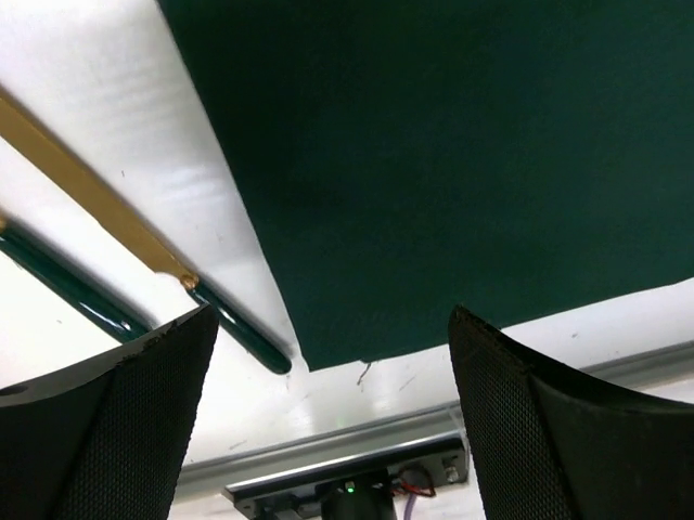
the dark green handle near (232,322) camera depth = 21.3 centimetres.
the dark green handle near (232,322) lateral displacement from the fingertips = 5.2 centimetres to the left.
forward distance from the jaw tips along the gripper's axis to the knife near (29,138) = 4.2 centimetres.
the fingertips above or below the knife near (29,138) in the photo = Below.
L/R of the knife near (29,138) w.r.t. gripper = Left.
